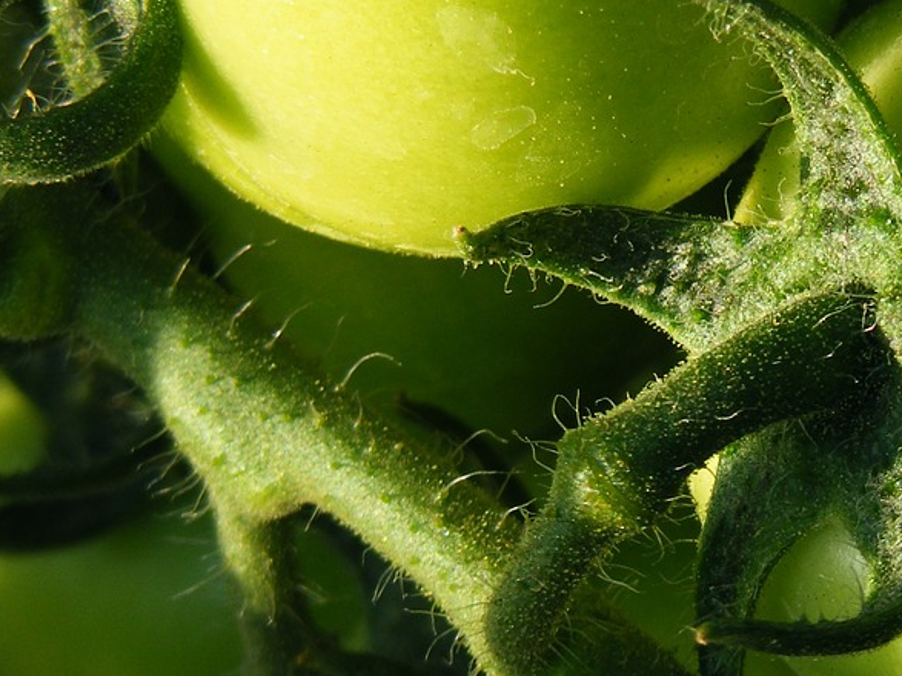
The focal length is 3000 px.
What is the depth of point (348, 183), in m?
0.188
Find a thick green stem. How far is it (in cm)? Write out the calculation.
Position in the image: (283, 423)
Endpoints: (51, 218), (495, 587)
Apparent span = √((495 - 51)² + (587 - 218)²) = 577 px
Physical span ≈ 3.8 cm
Depth = focal length · physical span / apparent span = 3000 · 3.8 / 577 = 19.8 cm
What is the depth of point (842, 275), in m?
0.177
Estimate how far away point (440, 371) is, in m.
0.221
